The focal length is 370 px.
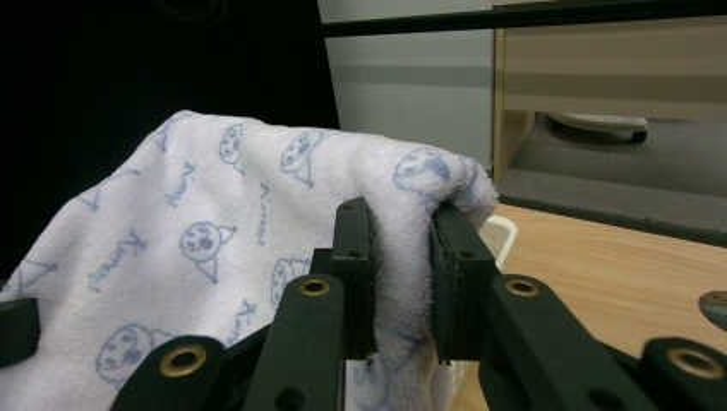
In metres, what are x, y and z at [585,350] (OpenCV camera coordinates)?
(0.032, 0.021, 0.054)

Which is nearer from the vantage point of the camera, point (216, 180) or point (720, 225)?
point (216, 180)

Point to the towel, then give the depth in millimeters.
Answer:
(213, 240), 158 millimeters

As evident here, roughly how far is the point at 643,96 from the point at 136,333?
1.389 m

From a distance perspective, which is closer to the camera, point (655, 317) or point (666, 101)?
point (655, 317)

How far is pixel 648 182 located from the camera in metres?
1.344

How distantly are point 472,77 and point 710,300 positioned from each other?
1.131 m

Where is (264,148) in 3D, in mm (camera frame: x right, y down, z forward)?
(-37, -22, 142)

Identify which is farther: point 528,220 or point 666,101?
point 666,101

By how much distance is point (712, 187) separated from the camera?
1.265m

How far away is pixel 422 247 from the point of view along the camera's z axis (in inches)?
3.49

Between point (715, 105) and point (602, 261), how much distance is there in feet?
3.438

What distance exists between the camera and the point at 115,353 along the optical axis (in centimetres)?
13.0

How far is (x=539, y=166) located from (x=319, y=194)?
5.343ft

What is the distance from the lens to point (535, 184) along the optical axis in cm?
145.9

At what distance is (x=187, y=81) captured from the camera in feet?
3.069

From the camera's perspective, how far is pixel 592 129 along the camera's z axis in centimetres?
161.5

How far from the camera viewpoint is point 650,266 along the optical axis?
354 millimetres
